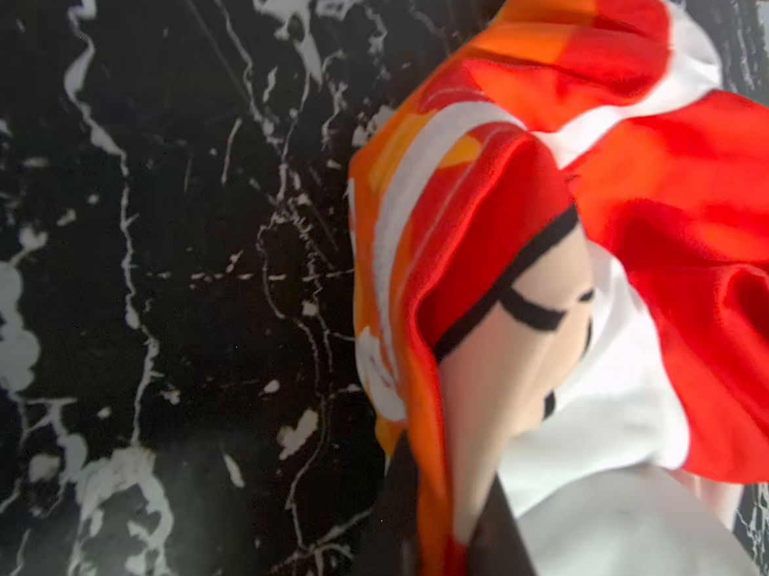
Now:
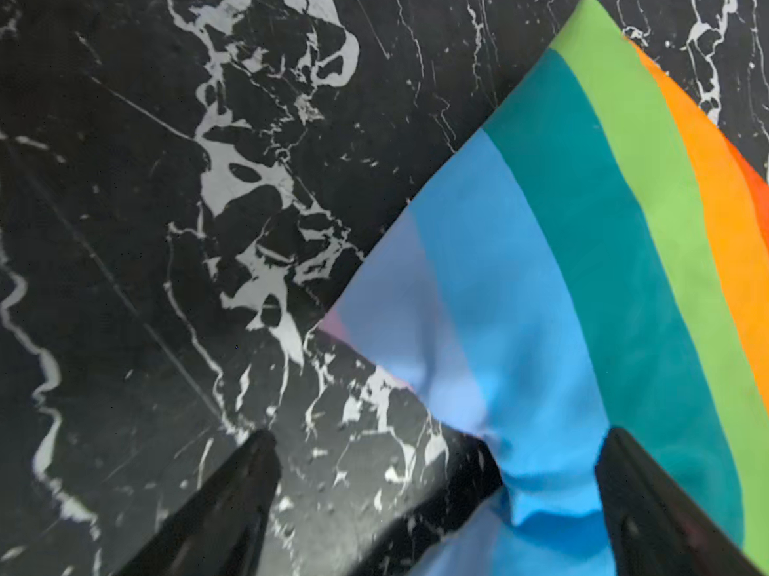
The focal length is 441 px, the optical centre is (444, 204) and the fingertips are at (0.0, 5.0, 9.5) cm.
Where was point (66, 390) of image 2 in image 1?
[101, 23]
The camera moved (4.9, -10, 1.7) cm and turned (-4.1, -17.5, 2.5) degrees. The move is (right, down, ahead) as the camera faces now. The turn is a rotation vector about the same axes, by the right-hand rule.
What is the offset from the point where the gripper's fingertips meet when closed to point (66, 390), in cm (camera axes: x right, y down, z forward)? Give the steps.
In image 1: (101, 23)
Lens distortion: small
With the camera's turn undone = (101, 23) rotated by (4.1, 17.5, -2.5) degrees = (267, 29)
Disparity in y = 29 − 390 = -361 px
Pixels from centre = 29 − 204 = -175 px
Depth = (focal length × move down − pixels from centre × move ahead) / disparity = (441 × (-10) − (-175) × 1.7) / (-361) = (-4410 − (-297.5)) / (-361) = -4112.5 / (-361) = 11.4 cm
Right of the camera ≈ -9.8 cm
Down from the camera ≈ 4.5 cm
From the fingertips = (right, down, depth) − fingertips = (-9.8, 4.5, 11.4) − (0.0, 5.0, 9.5) = (-9.8, -0.5, 1.9) cm
If I closed now, would that point be between the fingertips? no
